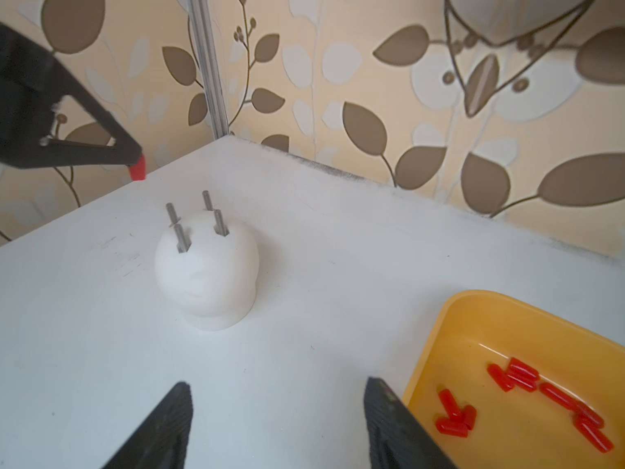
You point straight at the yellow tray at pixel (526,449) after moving 21cm to the right and 16cm down.
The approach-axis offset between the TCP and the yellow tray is 7cm.
